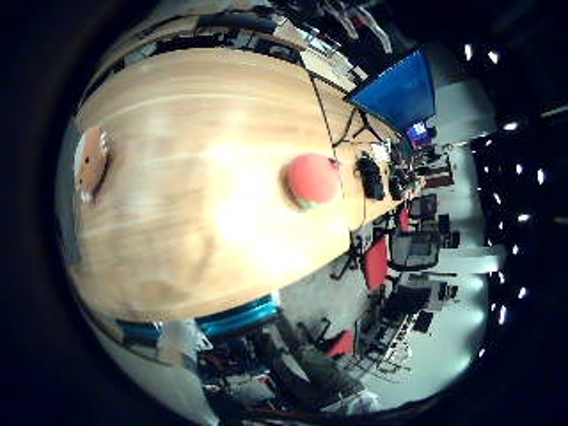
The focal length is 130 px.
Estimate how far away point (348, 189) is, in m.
0.523
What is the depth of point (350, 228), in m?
0.501
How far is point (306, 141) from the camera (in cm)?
37.1
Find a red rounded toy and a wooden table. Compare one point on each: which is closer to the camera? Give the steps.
Red rounded toy: pixel (313, 178), depth ≈ 25.9 cm
Wooden table: pixel (196, 196), depth ≈ 21.1 cm
Depths: 21.1 < 25.9
Closer: wooden table
